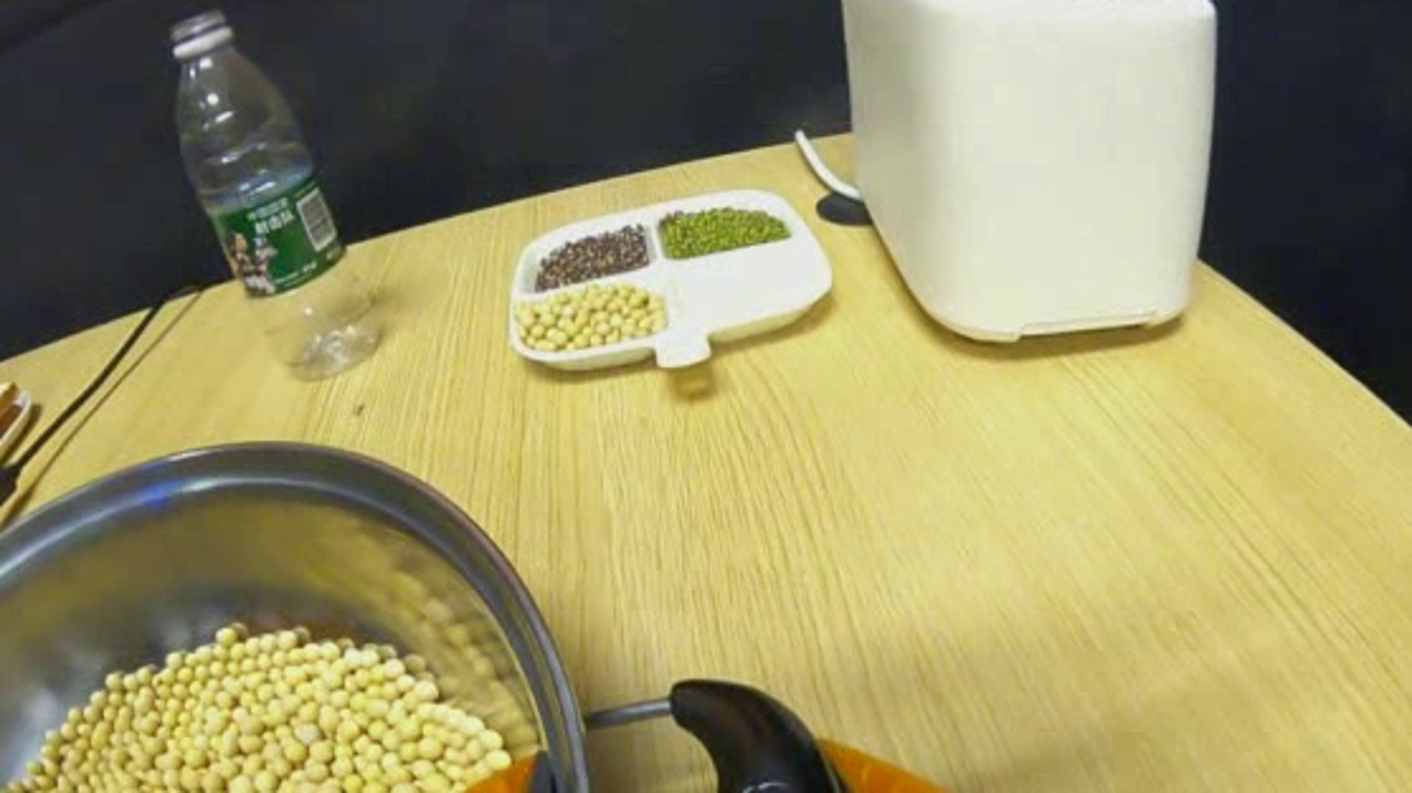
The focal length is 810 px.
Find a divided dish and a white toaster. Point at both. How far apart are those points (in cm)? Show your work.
Divided dish: pixel (670, 274), depth ≈ 40.4 cm
White toaster: pixel (1040, 138), depth ≈ 26.3 cm
Offset across the image ≈ 14.2 cm
Depth offset = 40.4 − 26.3 = 14.1 cm
Total distance = √(offset across the image² + depth offset²) = √(14.2² + 14.1²) = 20.0 cm
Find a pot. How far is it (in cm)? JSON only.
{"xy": [138, 568], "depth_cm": 22.1}
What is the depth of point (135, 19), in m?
0.490
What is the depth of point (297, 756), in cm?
19.2
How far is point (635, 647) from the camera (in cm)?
24.1
